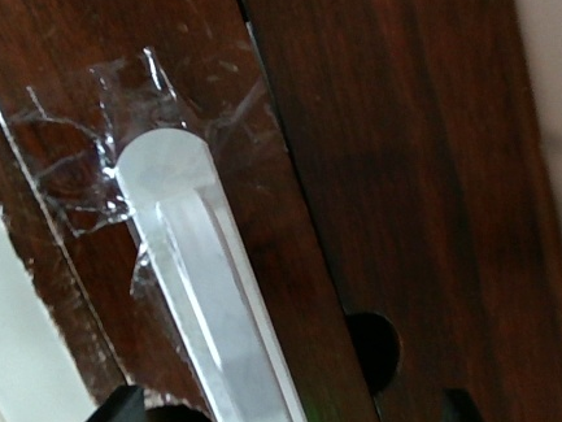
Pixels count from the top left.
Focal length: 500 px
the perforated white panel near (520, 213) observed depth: No perforated white panel in this image.
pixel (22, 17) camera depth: 15.7 centimeters.
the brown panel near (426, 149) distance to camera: 20.3 centimeters.
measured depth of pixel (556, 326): 24.4 centimeters.
